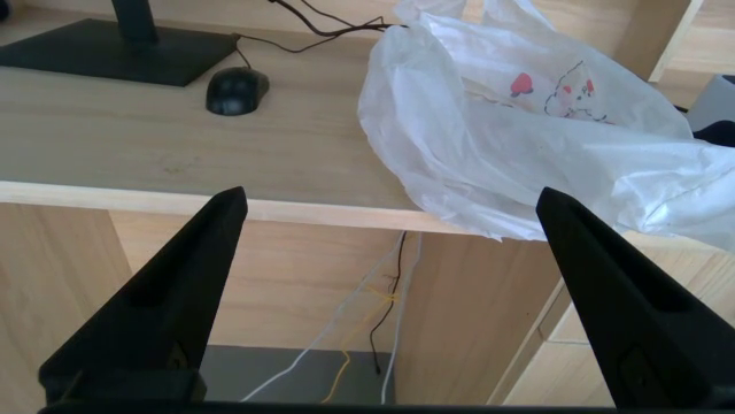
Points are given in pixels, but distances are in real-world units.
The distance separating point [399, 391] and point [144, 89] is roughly 92.3 cm.
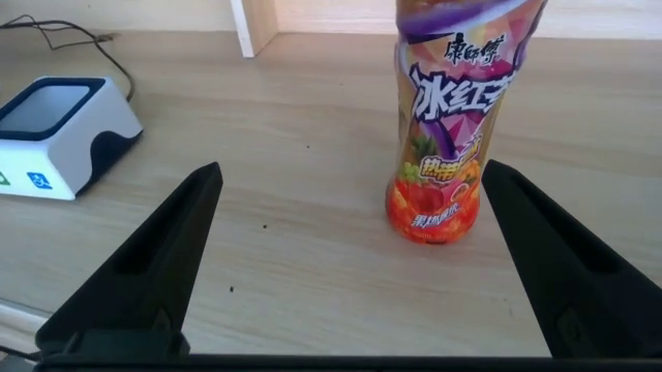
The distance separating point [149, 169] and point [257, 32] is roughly 25.0 cm.
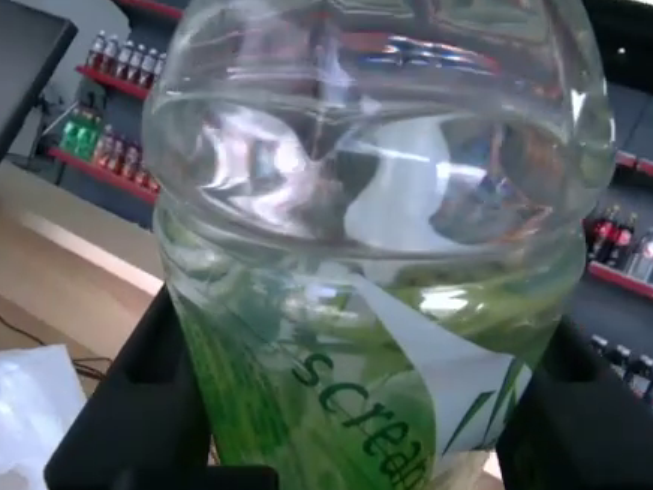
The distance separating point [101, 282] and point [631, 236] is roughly 163.5 cm.
